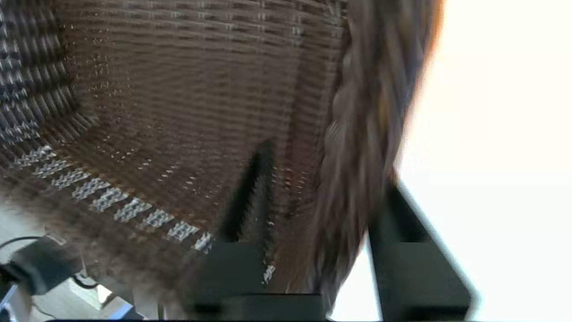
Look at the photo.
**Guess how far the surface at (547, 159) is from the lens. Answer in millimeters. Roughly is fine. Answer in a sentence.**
That's 212 millimeters.

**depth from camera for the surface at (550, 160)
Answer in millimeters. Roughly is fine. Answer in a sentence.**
It's roughly 211 millimeters from the lens.

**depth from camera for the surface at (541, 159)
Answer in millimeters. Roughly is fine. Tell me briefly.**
Somewhere near 213 millimeters.

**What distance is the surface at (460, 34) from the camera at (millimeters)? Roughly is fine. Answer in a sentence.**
Its depth is about 208 millimeters.

